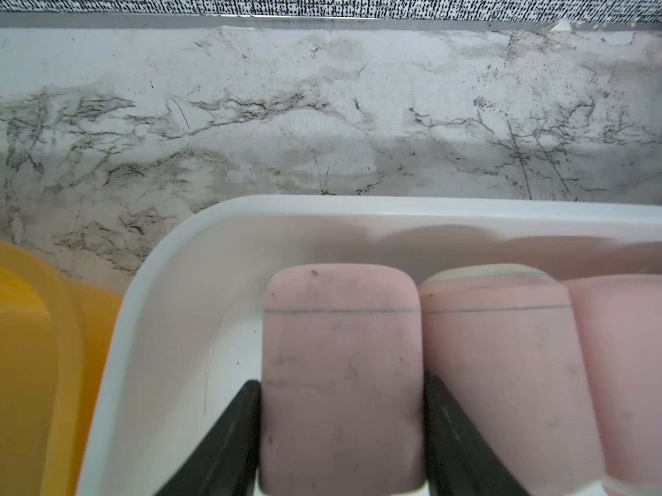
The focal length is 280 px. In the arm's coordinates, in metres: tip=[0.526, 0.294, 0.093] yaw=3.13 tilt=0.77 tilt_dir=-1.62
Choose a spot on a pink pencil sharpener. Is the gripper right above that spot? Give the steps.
Pink pencil sharpener: pixel (341, 343)
Where the gripper would land: (340, 399)
Gap right in the picture ≈ 0.000 m
Gap up in the picture ≈ 0.018 m
Picture right, in the arm's axes = (cos(yaw), sin(yaw)) = (cos(3.13), sin(3.13)) = (-1.000, 0.012)
Picture up, in the arm's axes = (-sin(yaw), cos(yaw)) = (-0.012, -1.000)
Move = gap right × picture right + gap up × picture up = 0.000 × (-1.000, 0.012) + 0.018 × (-0.012, -1.000) = (0.000, -0.018) m
New position = tip + move = (0.526, 0.294) + (0.000, -0.018) = (0.526, 0.276) m
Distance to move = √(0.000² + (-0.018)²) = 0.018 m
Lined up (within 0.02 m)? 0.018 < 0.02, so yes
